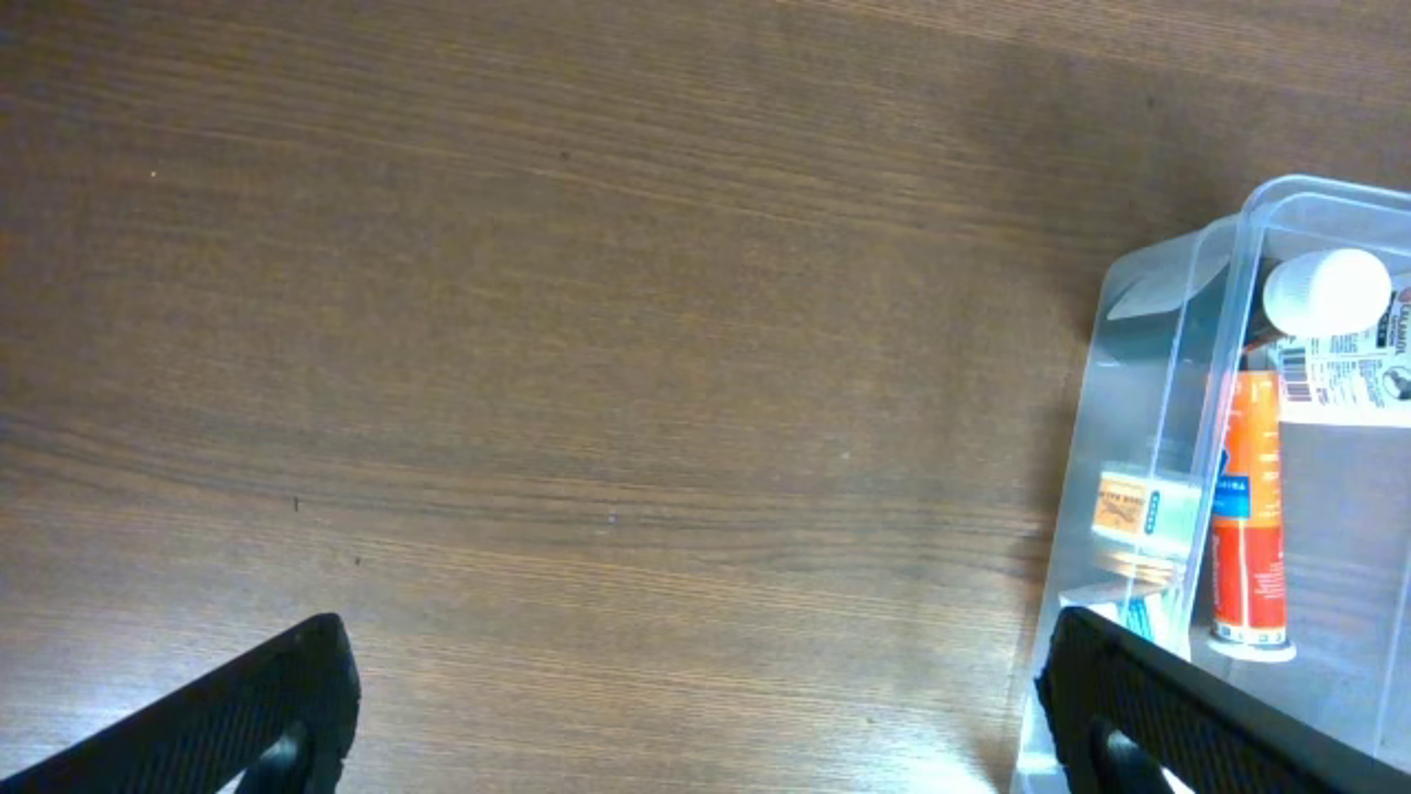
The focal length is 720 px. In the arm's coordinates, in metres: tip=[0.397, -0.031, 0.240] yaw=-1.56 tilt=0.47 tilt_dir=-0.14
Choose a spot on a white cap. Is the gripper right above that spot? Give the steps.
White cap: at (1330, 287)
Spot straight below the gripper: (665, 472)
Gap right in the picture ~ 0.230 m
Gap up in the picture ~ 0.077 m
Picture right, in the arm's axes = (cos(yaw), sin(yaw)) = (cos(-1.56), sin(-1.56)) = (0.011, -1.000)
Picture up, in the arm's axes = (-sin(yaw), cos(yaw)) = (1.000, 0.011)
Move = gap right * picture right + gap up * picture up = 0.230 * (0.011, -1.000) + 0.077 * (1.000, 0.011) = (0.080, -0.229) m
Target = tip + move = (0.397, -0.031) + (0.080, -0.229) = (0.477, -0.260) m
Length of the move = sqrt(0.080**2 + (-0.229)**2) = 0.243 m
Lined up (within 0.02 m)? 0.243 >= 0.02, so no
